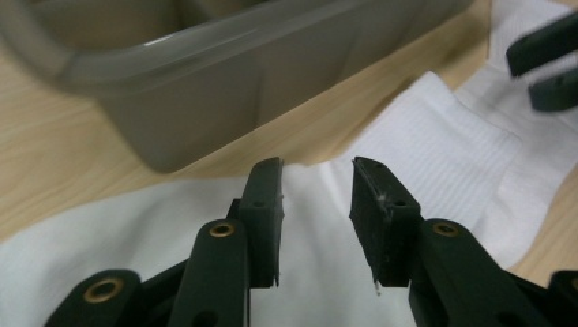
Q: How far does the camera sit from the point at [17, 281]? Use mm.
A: 116
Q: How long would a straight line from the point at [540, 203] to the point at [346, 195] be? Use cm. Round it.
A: 12
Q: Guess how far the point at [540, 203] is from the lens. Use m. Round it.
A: 0.17
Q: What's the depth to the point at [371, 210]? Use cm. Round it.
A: 8
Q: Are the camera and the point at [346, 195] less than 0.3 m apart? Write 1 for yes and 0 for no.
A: 1
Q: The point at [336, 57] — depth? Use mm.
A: 152
